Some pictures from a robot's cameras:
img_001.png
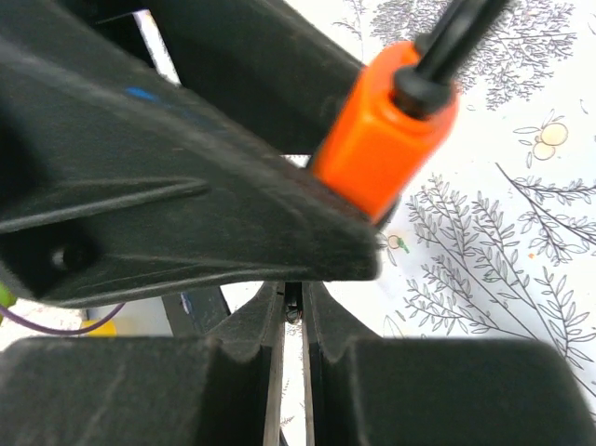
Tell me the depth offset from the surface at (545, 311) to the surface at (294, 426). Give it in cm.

Compared with the surface at (545, 311), the surface at (294, 426) is farther from the lens by 11.9 centimeters.

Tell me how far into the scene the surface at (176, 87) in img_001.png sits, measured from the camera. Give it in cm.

The surface at (176, 87) in img_001.png lies at roughly 6.2 centimeters from the camera.

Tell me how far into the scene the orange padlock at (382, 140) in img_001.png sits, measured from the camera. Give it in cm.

Looking through the camera, the orange padlock at (382, 140) in img_001.png is about 5.9 centimeters away.

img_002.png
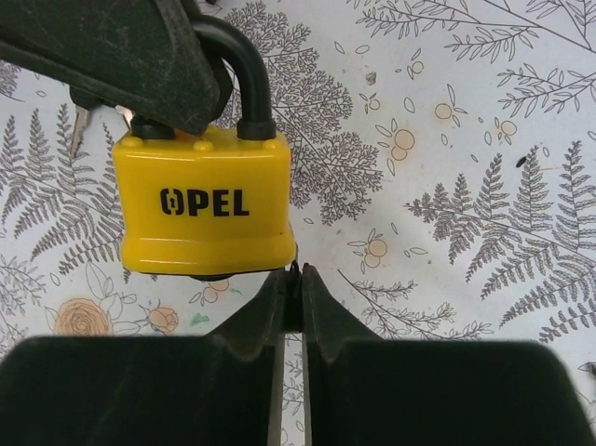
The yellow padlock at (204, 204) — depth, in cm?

From the look of it, the yellow padlock at (204, 204) is 9.0 centimeters from the camera.

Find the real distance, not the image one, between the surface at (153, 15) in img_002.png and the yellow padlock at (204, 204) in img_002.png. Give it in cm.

distance from the surface at (153, 15) in img_002.png to the yellow padlock at (204, 204) in img_002.png is roughly 4.1 centimeters

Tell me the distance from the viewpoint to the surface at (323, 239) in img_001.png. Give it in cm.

The distance from the camera to the surface at (323, 239) in img_001.png comes out to 6.7 centimeters.

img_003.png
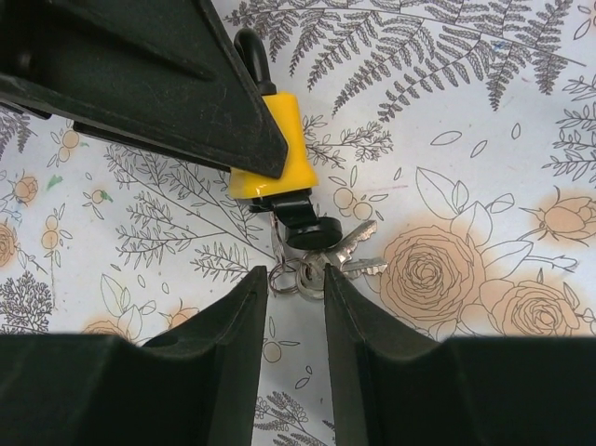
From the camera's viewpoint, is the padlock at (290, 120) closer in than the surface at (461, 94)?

Yep.

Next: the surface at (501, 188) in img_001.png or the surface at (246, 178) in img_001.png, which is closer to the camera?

Measured from the camera, the closer of the surface at (501, 188) in img_001.png and the surface at (246, 178) in img_001.png is the surface at (246, 178) in img_001.png.

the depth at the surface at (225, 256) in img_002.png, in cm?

In camera coordinates, the surface at (225, 256) in img_002.png has a depth of 9.6 centimeters.

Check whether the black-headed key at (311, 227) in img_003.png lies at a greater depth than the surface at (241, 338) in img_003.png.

Yep.

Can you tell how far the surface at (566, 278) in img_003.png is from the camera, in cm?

The surface at (566, 278) in img_003.png is at a depth of 13.4 centimeters.

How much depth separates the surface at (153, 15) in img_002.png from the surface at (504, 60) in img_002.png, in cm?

The distance from the camera to the surface at (504, 60) in img_002.png exceeds that to the surface at (153, 15) in img_002.png by 11.0 centimeters.

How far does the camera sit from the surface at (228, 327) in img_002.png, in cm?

The distance from the camera to the surface at (228, 327) in img_002.png comes out to 8.4 centimeters.

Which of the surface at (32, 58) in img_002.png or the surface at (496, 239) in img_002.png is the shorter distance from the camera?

In the comparison between the surface at (32, 58) in img_002.png and the surface at (496, 239) in img_002.png, the closer to the camera is the surface at (32, 58) in img_002.png.

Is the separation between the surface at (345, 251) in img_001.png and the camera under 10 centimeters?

Yep.

